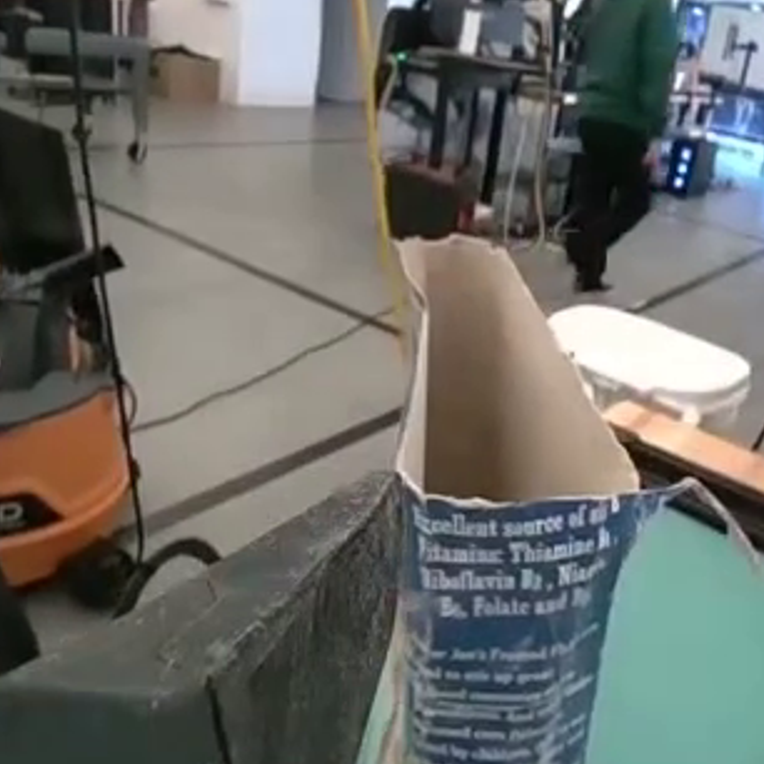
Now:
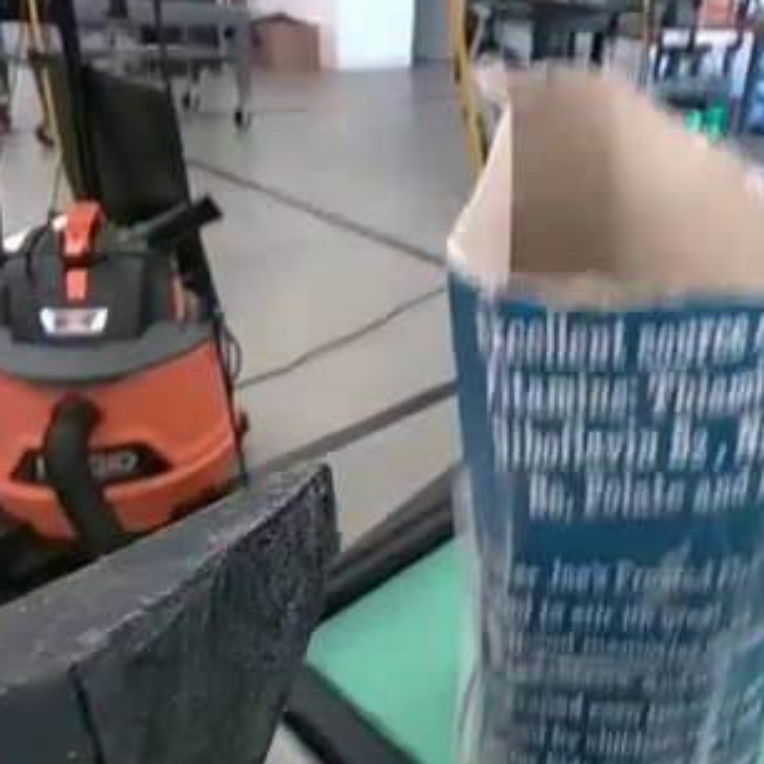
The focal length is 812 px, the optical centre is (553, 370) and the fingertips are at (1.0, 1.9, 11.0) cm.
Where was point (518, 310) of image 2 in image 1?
[437, 516]
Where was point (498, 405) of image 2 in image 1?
[424, 560]
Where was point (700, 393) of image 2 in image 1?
[538, 554]
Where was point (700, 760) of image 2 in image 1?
out of view
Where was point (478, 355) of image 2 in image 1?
[413, 532]
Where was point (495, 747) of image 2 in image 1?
[415, 760]
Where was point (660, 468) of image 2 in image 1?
[515, 594]
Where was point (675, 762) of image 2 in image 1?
out of view
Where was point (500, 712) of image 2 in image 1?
[418, 737]
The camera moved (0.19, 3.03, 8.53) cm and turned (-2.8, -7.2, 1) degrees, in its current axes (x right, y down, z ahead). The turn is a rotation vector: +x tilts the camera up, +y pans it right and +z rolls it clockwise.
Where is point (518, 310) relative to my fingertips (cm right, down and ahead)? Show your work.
Same point in image 1: (437, 516)
Lens distortion: small
Corrected for the turn = (437, 516) rotated by (2.8, 7.2, -1) degrees = (542, 475)
Disparity in y = 475 - 310 = 165 px
Pixels from centre = 475 - 370 = 105 px
Depth = (focal length * move down - pixels from centre * move ahead) / disparity = (812 * 3.03 - 105 * 8.53) / 165 = (2460.36 - 895.65) / 165 = 1564.71 / 165 = 9.5 cm
Right of the camera = (x - centre x) * depth / focal length = (518 - 553) * 9.5 / 812 = -0.4 cm
Down from the camera = (y - centre y) * depth / focal length = (310 - 370) * 9.5 / 812 = -0.7 cm
Offset = (right, down, depth) - fingertips = (-0.4, -0.7, 9.5) - (1.0, 1.9, 11.0) = (-1.4, -2.6, -1.5) cm
Between the fingers? no
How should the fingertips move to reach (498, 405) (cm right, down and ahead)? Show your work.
Same point in image 1: (424, 560)
Lens distortion: small
Corrected for the turn = (424, 560) rotated by (2.8, 7.2, -1) degrees = (531, 518)
Disparity in y = 518 - 405 = 113 px
Pixels from centre = 518 - 370 = 148 px
Depth = (focal length * move down - pixels from centre * move ahead) / disparity = (812 * 3.03 - 148 * 8.53) / 113 = (2460.36 - 1262.44) / 113 = 1197.92 / 113 = 10.6 cm
Right of the camera = (x - centre x) * depth / focal length = (498 - 553) * 10.6 / 812 = -0.7 cm
Down from the camera = (y - centre y) * depth / focal length = (405 - 370) * 10.6 / 812 = 0.5 cm
Offset = (right, down, depth) - fingertips = (-0.7, 0.5, 10.6) - (1.0, 1.9, 11.0) = (-1.7, -1.4, -0.4) cm
Between the fingers? maybe
